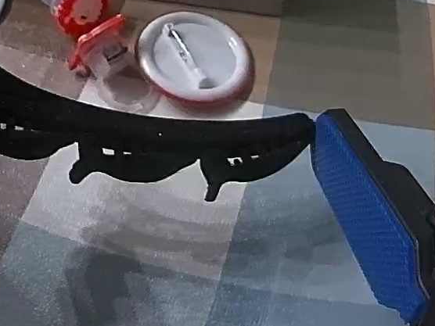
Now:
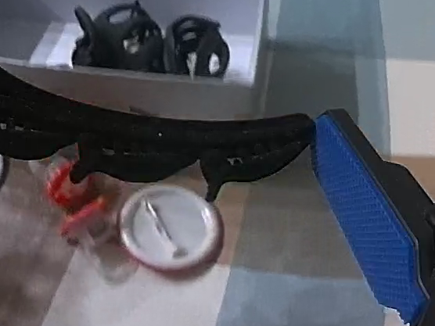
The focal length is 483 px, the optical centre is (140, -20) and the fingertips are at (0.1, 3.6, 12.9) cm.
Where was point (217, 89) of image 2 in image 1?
out of view
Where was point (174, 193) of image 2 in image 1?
[199, 18]
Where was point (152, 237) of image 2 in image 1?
[176, 65]
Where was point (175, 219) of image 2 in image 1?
[201, 48]
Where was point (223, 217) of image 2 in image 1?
[253, 50]
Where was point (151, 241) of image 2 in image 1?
[174, 68]
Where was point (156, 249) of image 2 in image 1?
[181, 78]
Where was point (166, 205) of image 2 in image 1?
[190, 32]
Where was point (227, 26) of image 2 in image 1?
out of view
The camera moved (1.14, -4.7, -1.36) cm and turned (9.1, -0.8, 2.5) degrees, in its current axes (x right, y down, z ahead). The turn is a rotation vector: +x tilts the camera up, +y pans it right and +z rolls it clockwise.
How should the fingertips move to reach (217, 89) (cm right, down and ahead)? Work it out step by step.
Match in image 1: out of view, so can't triangulate
Depth by eye: about 16.4 cm
Right of the camera = (x - centre x) * depth / focal length = (217 - 140) * 16.4 / 483 = 2.6 cm
Down from the camera = (y - centre y) * depth / focal length = (89 - (-20)) * 16.4 / 483 = 3.7 cm
Offset = (right, down, depth) - fingertips = (2.6, 3.7, 16.4) - (0.1, 3.6, 12.9) = (2.5, 0.1, 3.5) cm
Between the fingers? no
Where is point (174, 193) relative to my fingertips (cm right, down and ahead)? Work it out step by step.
Match in image 1: (199, 18)
Lens distortion: too large to triangulate
Depth by eye: about 18.9 cm
Right of the camera: about 1.5 cm
Down from the camera: about 9.0 cm
Offset = (right, down, depth) - fingertips = (1.5, 9.0, 18.9) - (0.1, 3.6, 12.9) = (1.4, 5.4, 6.0) cm
Between the fingers? no
